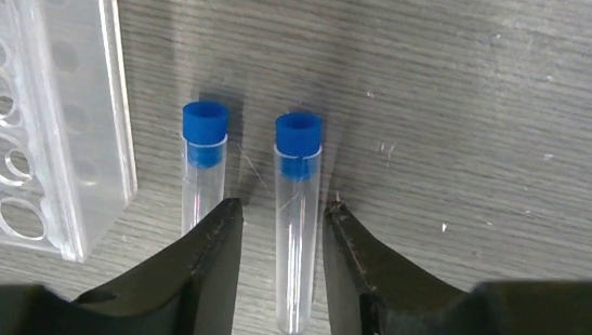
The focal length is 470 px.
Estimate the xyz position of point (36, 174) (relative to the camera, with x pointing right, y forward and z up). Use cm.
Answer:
(-6.5, 11.6, -0.2)

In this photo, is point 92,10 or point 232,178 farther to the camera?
point 232,178

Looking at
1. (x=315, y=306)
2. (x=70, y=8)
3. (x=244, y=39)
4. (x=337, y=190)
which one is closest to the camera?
(x=70, y=8)

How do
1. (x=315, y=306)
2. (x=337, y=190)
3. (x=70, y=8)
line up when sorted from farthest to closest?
1. (x=315, y=306)
2. (x=337, y=190)
3. (x=70, y=8)

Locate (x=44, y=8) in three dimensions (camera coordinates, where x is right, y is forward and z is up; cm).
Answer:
(-5.3, 9.7, 3.4)

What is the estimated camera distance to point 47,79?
103mm

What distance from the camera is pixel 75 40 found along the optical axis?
0.360ft

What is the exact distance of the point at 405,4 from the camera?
117 millimetres

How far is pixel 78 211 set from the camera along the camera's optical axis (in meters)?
0.123

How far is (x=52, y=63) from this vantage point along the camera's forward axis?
103mm

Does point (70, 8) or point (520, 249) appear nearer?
point (70, 8)

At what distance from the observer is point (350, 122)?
135 millimetres

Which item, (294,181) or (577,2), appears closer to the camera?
(577,2)

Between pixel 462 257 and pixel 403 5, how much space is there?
8.3cm

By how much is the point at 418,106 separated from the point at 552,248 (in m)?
0.065

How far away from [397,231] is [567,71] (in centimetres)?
6.7

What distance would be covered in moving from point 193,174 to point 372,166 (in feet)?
0.177

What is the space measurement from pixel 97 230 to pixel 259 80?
6.3 cm

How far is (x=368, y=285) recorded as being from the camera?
80 mm

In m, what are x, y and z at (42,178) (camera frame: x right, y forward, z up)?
(-0.064, 0.116, -0.003)

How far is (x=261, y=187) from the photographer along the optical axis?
0.150 metres

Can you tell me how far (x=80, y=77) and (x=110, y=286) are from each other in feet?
0.194

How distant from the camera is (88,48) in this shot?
0.380 feet
